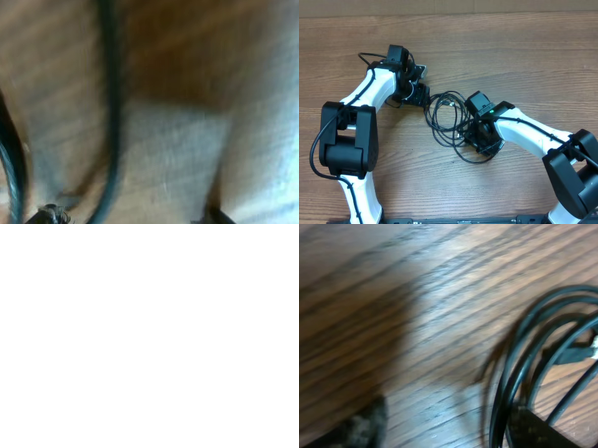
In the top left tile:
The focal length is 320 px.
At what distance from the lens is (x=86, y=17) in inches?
2.61

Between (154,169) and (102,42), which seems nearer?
(102,42)

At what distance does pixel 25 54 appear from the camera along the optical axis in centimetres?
7.4

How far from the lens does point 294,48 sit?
6.4 cm

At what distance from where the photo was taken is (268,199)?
90 millimetres

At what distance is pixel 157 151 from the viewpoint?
3.35 inches

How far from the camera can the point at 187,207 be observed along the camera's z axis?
96 millimetres

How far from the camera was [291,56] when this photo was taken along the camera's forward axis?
0.07 meters

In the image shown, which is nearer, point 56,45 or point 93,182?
point 56,45

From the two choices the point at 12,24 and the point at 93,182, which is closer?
the point at 12,24

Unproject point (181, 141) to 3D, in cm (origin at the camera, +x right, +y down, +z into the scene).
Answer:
(0.8, 0.8, 8.2)

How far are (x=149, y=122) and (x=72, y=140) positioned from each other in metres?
0.02

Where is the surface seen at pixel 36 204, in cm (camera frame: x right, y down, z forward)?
(-3.8, 3.1, 10.6)

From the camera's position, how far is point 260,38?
2.53 inches

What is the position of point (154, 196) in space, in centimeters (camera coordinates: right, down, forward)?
(0.2, 2.5, 9.5)

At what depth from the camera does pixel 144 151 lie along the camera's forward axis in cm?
8.6

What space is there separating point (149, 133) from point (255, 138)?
0.085 ft

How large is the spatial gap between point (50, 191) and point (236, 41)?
0.239 feet

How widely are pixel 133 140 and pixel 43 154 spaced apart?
0.092 ft

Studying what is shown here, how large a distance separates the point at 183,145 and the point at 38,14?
1.84 inches

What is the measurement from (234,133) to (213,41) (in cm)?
2.5
